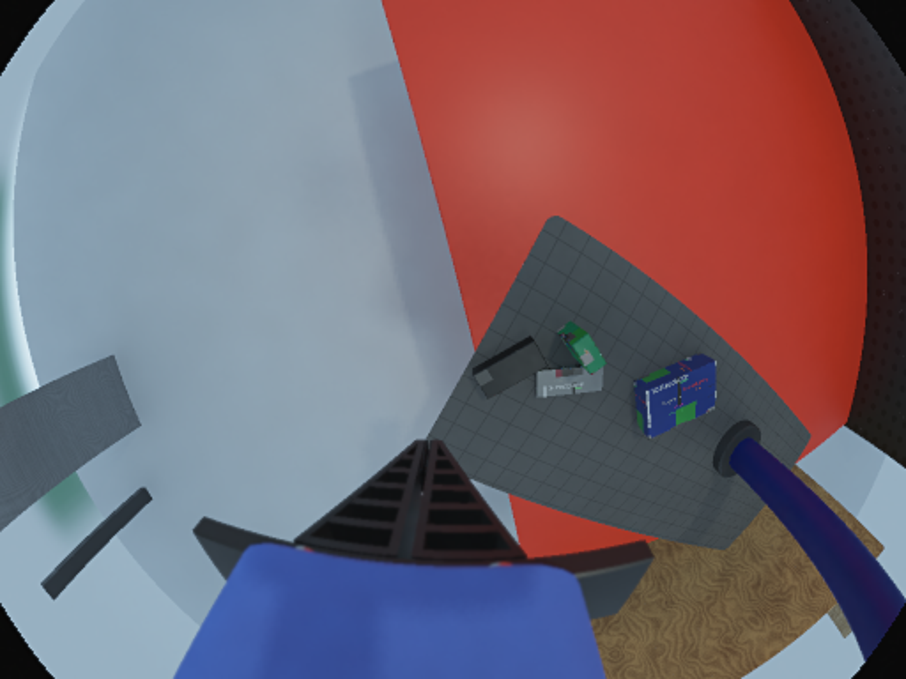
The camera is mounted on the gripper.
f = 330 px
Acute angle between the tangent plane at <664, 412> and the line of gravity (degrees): 90
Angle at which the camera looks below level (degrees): 75
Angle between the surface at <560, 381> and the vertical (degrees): 90
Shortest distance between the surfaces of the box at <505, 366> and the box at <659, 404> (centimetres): 11.0
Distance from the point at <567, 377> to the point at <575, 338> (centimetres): 6.3
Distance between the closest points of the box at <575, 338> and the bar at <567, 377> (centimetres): 0.9
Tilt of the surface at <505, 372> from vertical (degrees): 89
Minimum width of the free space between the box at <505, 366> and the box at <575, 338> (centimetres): 2.4
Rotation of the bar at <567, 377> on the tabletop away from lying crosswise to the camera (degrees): 5
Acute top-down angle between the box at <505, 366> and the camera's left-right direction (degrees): 32
